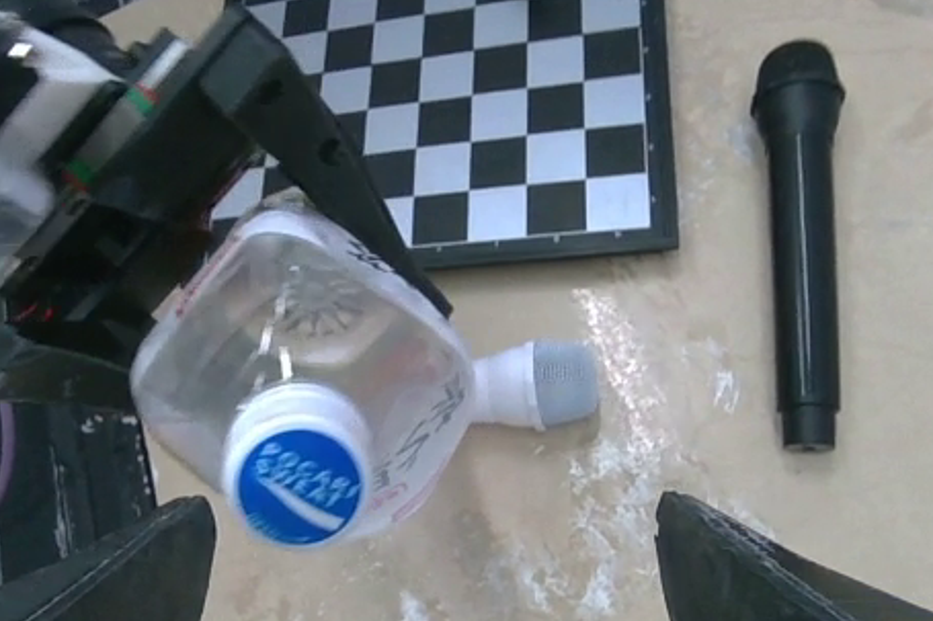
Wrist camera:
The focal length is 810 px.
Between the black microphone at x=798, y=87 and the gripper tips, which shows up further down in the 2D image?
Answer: The gripper tips
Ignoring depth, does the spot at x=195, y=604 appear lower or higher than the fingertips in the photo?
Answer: Lower
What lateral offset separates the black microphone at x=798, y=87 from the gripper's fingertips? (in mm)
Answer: right by 197
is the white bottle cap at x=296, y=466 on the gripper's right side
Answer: No
